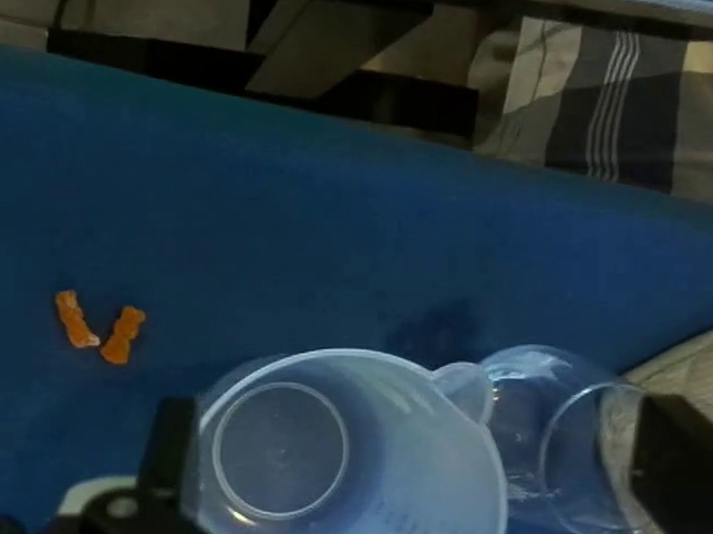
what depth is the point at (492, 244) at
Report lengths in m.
Its depth is about 0.456 metres.

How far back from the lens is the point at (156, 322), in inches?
Roughly 15.8 inches.

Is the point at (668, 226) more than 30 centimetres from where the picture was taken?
yes

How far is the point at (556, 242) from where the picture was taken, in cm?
About 46.8 centimetres from the camera.

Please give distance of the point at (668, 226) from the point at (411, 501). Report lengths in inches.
That's roughly 8.9 inches.

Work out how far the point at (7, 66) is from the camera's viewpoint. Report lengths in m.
The point at (7, 66) sits about 0.380 metres away.

